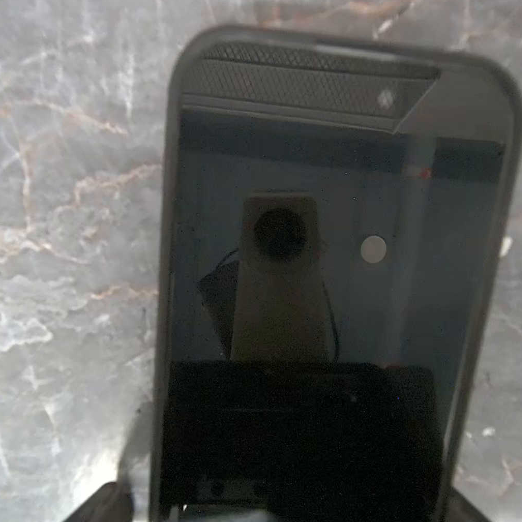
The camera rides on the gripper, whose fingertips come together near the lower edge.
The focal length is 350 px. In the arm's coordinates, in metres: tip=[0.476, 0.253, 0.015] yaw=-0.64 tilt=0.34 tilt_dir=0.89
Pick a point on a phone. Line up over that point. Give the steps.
Phone: at (343, 150)
Where the gripper would land: (285, 498)
Gap right in the picture ≈ 0.013 m
Gap up in the picture ≈ 0.085 m
Picture right, in the arm's axes = (cos(yaw), sin(yaw)) = (cos(-0.64), sin(-0.64)) = (0.802, -0.597)
Picture up, in the arm's axes = (-sin(yaw), cos(yaw)) = (0.597, 0.802)
Move = gap right · picture right + gap up · picture up = 0.013 · (0.802, -0.597) + 0.085 · (0.597, 0.802) = (0.061, 0.060) m
Goal = tip + move = (0.476, 0.253) + (0.061, 0.060) = (0.537, 0.313) m
Distance to move = √(0.061² + 0.060²) = 0.086 m
Lined up before the move (within 0.02 m)? 0.086 ≥ 0.02, so no
